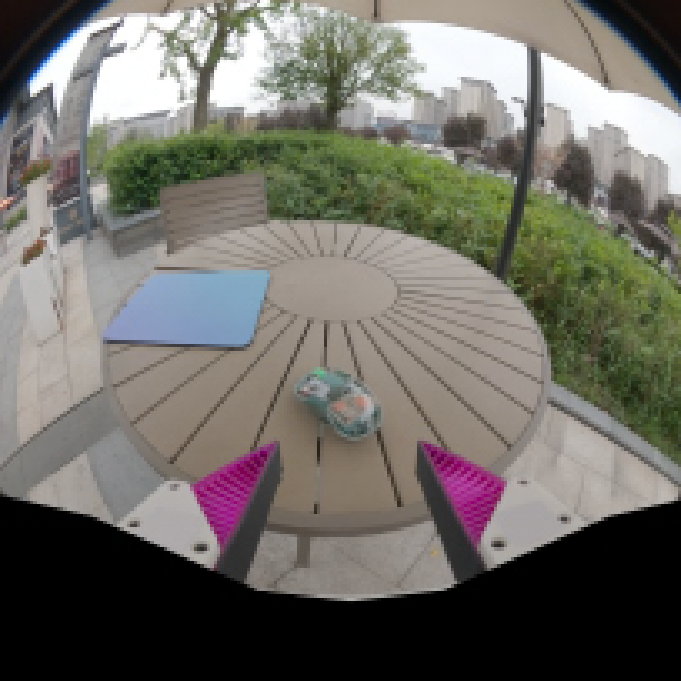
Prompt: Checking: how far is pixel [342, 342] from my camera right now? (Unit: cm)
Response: 38.9

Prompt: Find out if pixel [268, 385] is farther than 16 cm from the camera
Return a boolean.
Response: True

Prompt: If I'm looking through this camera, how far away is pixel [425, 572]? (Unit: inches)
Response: 28.4

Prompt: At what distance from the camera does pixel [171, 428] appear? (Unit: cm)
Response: 25.6

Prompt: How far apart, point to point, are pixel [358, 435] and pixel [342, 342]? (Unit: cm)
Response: 15.3

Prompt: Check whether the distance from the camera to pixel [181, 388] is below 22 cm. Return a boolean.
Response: False

